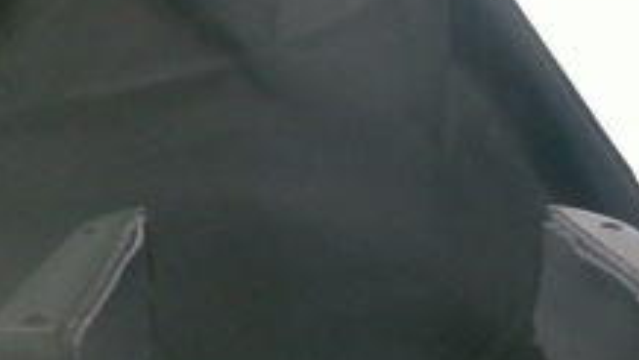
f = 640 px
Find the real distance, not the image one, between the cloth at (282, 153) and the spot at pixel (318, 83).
23mm
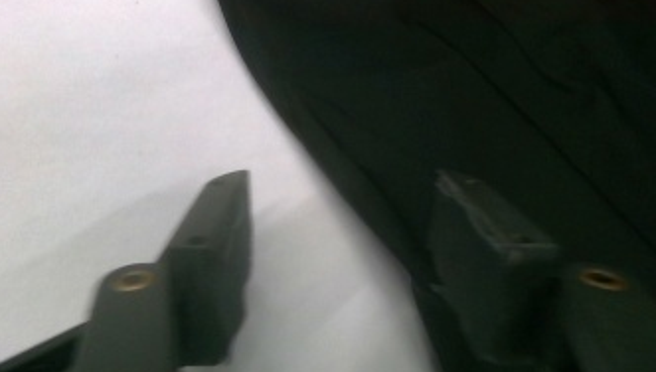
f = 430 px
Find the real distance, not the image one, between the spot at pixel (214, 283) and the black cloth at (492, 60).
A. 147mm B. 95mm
A
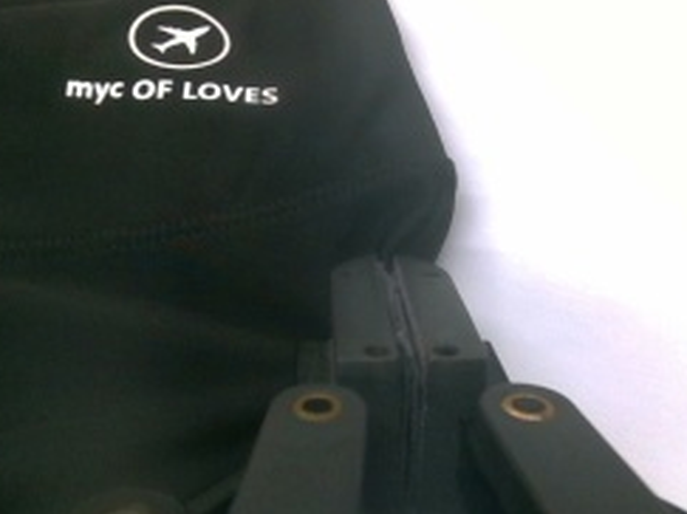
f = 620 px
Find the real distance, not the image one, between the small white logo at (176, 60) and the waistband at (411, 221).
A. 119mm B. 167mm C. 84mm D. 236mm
C
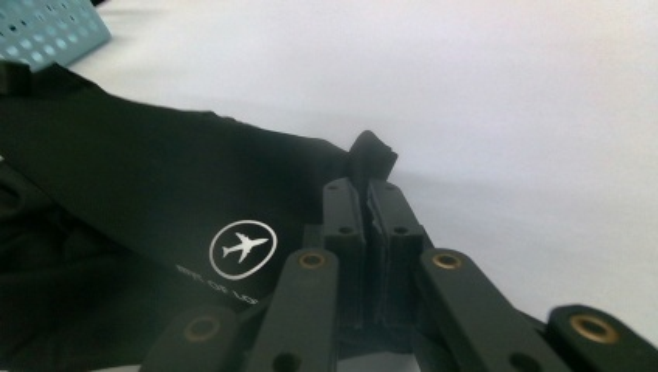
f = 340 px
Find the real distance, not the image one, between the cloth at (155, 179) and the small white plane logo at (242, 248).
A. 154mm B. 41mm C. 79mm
C
